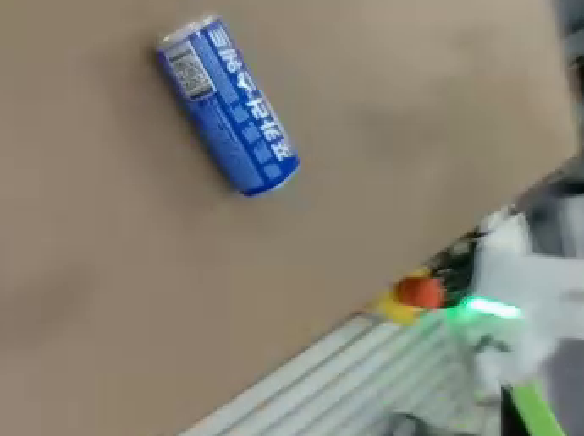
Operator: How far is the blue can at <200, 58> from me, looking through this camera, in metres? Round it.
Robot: About 0.43 m.
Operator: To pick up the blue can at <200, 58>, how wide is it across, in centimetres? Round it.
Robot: It's about 5 cm across.
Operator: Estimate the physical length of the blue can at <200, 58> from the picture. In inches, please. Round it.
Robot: Roughly 5 in.
